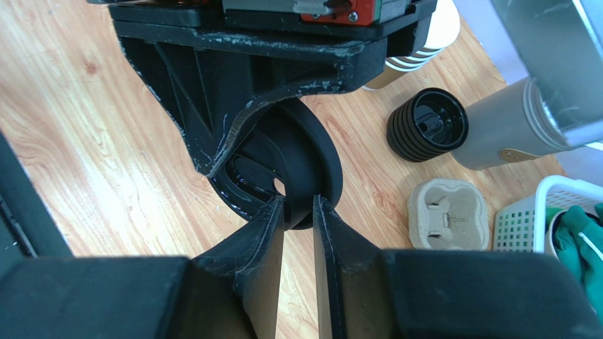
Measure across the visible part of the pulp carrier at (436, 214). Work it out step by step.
True span ~ 11.0 cm
Edges: (408, 214), (487, 214)
Span in the image = 487 - 408 = 79 px
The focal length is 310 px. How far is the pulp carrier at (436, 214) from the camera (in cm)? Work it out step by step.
Depth = focal length * true span / span in the image = 310 * 11.0 / 79 = 43.2 cm
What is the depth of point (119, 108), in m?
0.38
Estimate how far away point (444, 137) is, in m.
0.41
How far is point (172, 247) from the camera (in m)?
0.37
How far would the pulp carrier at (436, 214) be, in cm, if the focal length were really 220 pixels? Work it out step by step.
Depth = focal length * true span / span in the image = 220 * 11.0 / 79 = 30.6 cm
